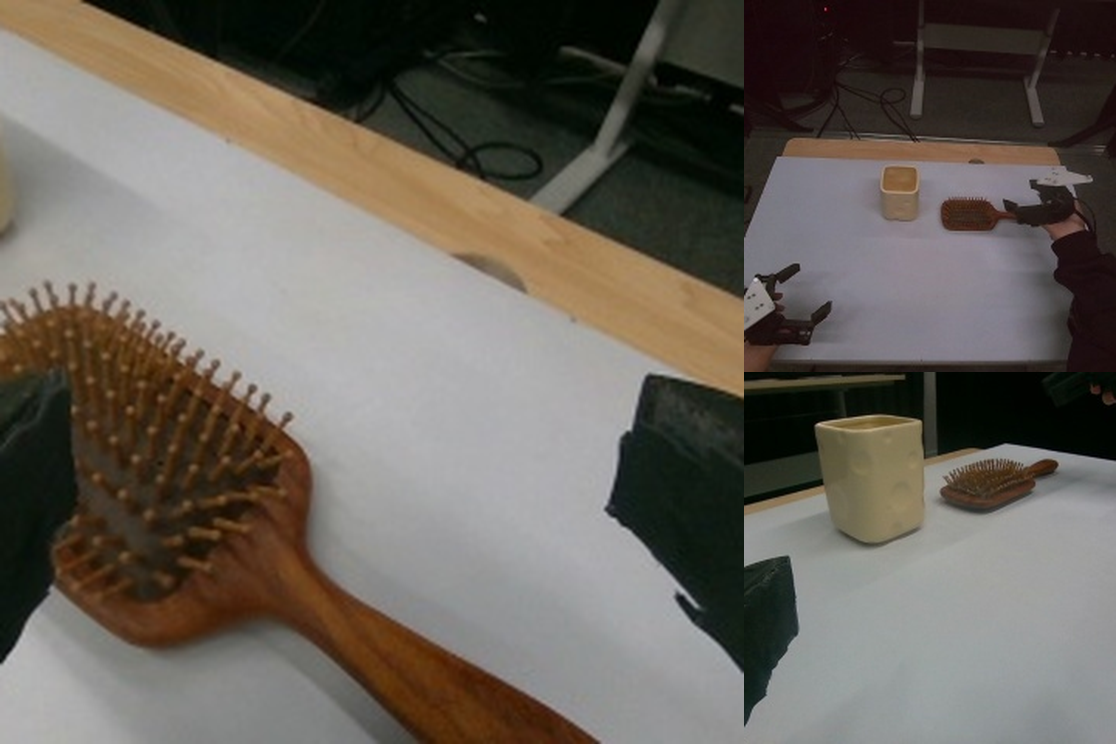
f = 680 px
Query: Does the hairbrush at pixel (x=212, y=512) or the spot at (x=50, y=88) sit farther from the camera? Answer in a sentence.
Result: Comparing the hairbrush at pixel (x=212, y=512) with the spot at (x=50, y=88), the object at greater depth is the spot at (x=50, y=88).
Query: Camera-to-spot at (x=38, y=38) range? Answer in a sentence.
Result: The distance from the camera to the spot at (x=38, y=38) is 437mm.
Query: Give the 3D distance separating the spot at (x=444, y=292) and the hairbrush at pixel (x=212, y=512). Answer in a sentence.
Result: In the real scene, the spot at (x=444, y=292) and the hairbrush at pixel (x=212, y=512) are separated by 157mm, point to point.
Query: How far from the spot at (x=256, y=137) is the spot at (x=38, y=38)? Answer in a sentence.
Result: The vector from the spot at (x=38, y=38) to the spot at (x=256, y=137) has a length of 185mm.
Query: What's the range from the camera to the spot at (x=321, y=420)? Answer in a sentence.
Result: Relative to the camera, the spot at (x=321, y=420) sits at a depth of 249mm.
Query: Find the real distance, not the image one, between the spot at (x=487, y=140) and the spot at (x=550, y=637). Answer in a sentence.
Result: A straight line from the spot at (x=487, y=140) to the spot at (x=550, y=637) would be 1570mm long.
